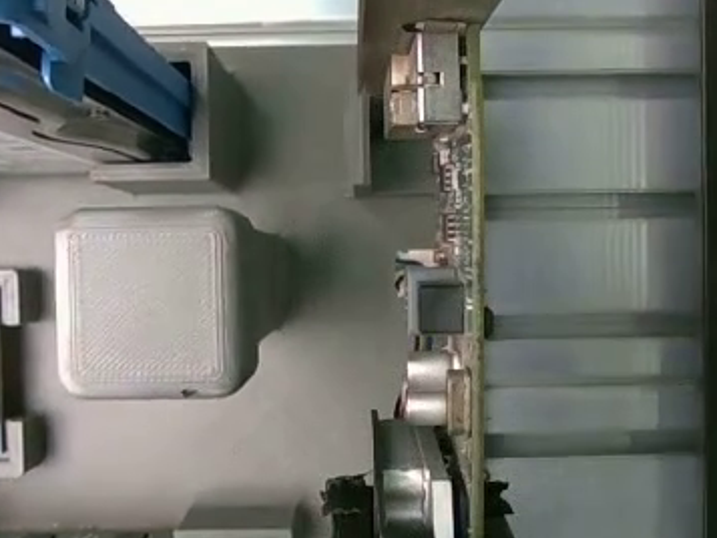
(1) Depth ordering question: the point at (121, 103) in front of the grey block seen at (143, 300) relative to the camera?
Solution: No.
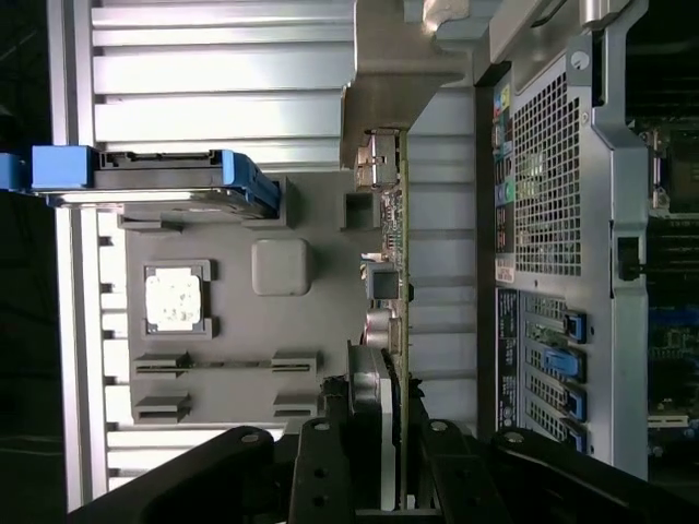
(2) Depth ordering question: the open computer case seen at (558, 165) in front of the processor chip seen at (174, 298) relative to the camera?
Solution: Yes.
